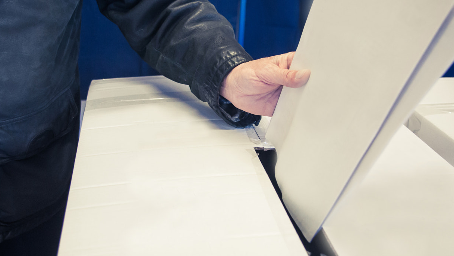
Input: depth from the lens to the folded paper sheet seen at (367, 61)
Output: 48.1 centimeters.
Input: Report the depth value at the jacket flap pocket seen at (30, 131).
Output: 69.7 centimeters.
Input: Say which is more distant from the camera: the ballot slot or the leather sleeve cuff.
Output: The leather sleeve cuff.
